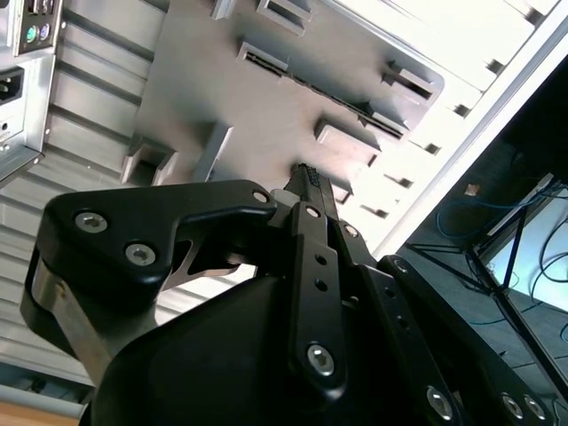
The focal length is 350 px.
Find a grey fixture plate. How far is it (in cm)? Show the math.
Location: (204, 84)
Endpoints: (144, 94), (438, 94)
Apparent size = 438 − 144 = 294 px
True size ≈ 23.3 cm
Depth = focal length × true size ÷ apparent size = 350 × 23.3 ÷ 294 = 27.7 cm
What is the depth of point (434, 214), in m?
1.321
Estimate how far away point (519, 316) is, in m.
1.062
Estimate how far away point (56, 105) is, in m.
0.299
